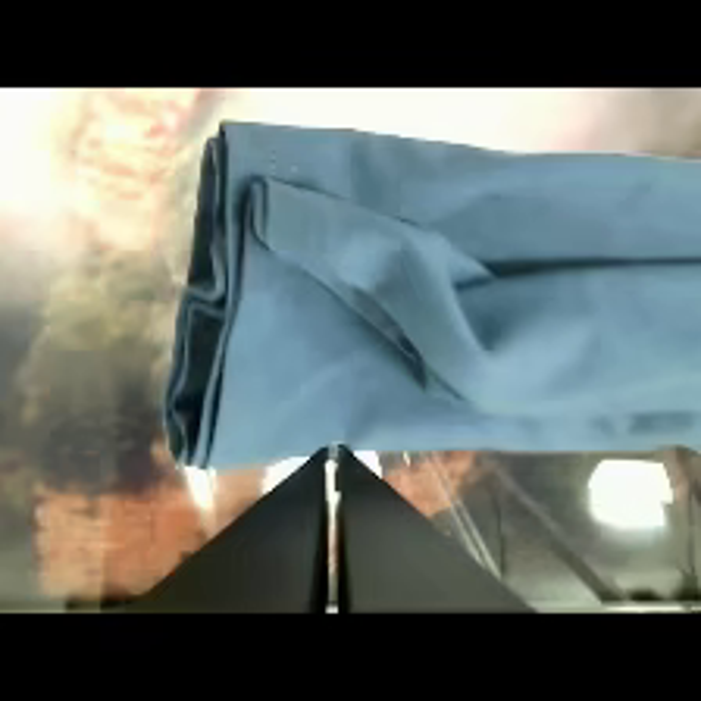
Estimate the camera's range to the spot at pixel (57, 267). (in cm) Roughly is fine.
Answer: 25 centimeters
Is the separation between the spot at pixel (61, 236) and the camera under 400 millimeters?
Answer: yes
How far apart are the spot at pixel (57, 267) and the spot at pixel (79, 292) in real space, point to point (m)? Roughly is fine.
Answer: 0.01 meters
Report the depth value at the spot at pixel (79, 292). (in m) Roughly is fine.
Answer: 0.25 meters
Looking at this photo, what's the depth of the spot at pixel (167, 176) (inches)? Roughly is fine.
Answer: 9 inches
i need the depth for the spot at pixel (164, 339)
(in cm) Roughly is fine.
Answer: 27 centimeters
